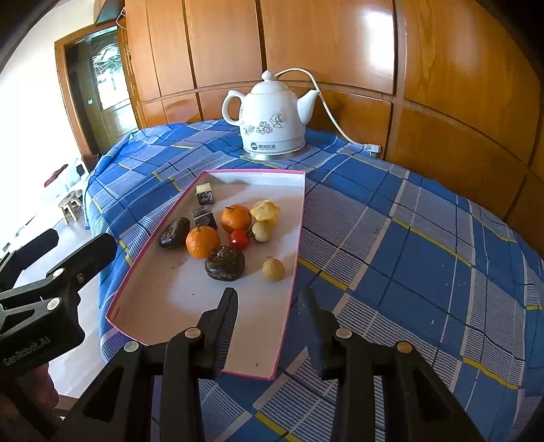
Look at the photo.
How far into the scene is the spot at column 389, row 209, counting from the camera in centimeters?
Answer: approximately 30.1 cm
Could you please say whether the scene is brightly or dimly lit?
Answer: It is brightly lit.
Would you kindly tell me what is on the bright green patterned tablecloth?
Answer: The patterned tablecloth is blue, not green.
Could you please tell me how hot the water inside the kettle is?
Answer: I can't tell the temperature of anything inside the kettle from a photo.
